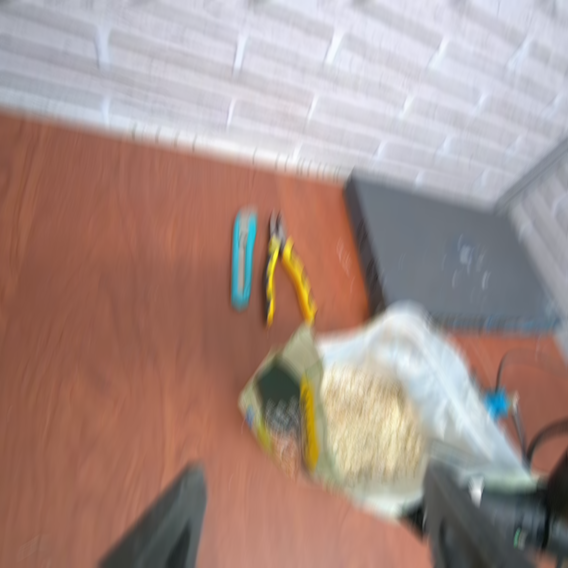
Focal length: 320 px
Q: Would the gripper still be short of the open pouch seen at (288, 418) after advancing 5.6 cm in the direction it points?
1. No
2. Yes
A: 2
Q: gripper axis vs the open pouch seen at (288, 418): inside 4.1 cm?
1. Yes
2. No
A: 2
